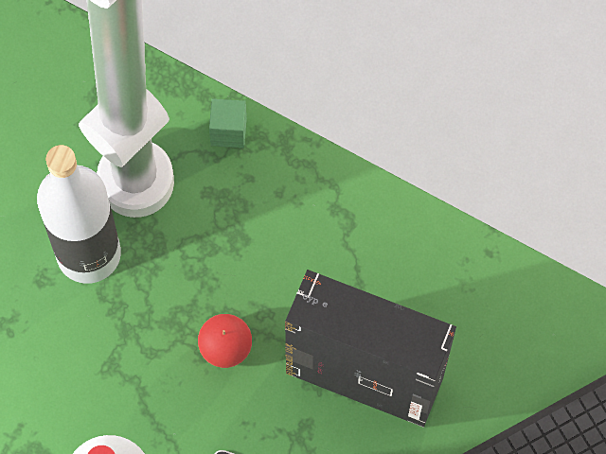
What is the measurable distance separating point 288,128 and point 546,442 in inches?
19.15

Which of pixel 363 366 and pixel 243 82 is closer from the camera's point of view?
pixel 363 366

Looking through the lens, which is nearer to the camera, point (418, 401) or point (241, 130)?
point (418, 401)

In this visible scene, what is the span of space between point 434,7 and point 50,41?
3.900 feet

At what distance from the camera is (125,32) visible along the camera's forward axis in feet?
6.336

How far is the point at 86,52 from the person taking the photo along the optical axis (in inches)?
97.62

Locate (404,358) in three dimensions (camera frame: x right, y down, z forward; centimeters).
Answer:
(10.6, 13.8, 213.5)

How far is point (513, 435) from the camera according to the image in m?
2.304

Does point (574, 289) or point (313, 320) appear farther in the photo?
point (574, 289)

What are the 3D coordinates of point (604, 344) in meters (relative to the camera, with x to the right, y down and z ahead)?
(0.348, 0.136, 2.358)

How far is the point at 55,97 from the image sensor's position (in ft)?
8.069

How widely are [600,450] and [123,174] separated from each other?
24.56 inches

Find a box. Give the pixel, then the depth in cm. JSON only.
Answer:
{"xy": [366, 347], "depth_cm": 213.9}

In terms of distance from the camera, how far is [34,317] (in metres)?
2.367

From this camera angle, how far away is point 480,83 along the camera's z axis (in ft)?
11.440

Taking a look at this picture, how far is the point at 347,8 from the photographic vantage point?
353.3 cm

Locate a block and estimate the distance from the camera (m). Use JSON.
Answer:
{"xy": [227, 123], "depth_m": 2.390}

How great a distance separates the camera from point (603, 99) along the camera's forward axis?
347.8 cm

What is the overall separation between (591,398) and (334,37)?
1334 millimetres
